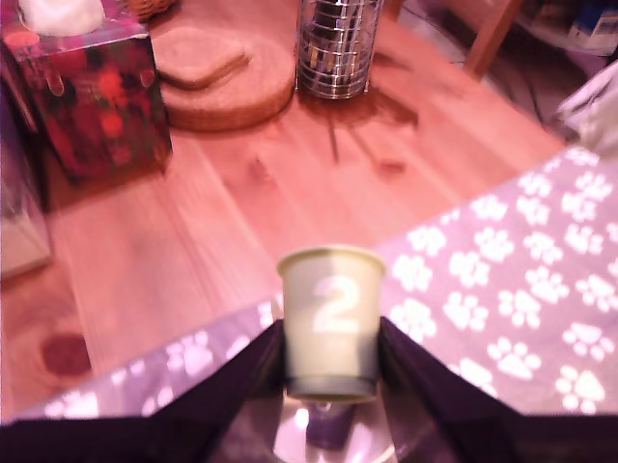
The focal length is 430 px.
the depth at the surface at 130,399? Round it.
27 centimeters

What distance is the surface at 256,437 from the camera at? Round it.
9 centimeters

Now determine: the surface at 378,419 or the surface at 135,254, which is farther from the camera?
the surface at 135,254

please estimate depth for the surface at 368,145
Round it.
46 centimeters

